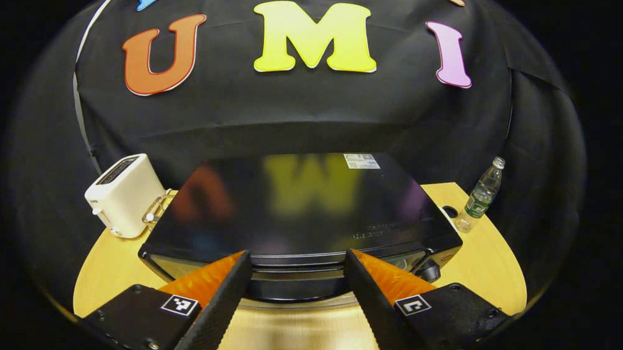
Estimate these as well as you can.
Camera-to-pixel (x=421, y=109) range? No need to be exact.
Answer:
About 501 millimeters from the camera.
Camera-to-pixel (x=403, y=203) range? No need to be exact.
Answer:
About 191 millimeters from the camera.
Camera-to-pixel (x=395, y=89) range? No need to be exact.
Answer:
About 471 millimeters from the camera.
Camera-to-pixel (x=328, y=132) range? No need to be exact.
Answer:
About 517 millimeters from the camera.
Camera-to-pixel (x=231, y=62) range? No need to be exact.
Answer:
About 400 millimeters from the camera.
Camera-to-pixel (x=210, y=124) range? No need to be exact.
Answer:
About 468 millimeters from the camera.
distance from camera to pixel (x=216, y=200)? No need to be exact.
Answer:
Somewhere near 192 millimeters.
